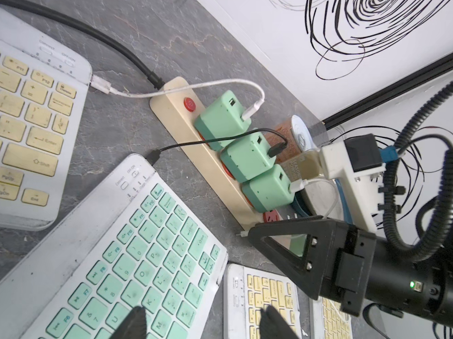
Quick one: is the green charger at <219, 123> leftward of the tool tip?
No.
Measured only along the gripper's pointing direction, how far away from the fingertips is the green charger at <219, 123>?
Roughly 16.4 cm.
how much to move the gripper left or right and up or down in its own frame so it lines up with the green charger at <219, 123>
It's 1.4 cm right and 3.7 cm up.
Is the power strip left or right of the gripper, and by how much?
Maybe 3.5 cm left.
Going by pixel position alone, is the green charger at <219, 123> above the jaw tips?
Yes.
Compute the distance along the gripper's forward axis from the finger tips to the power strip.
That'd be 18.6 cm.
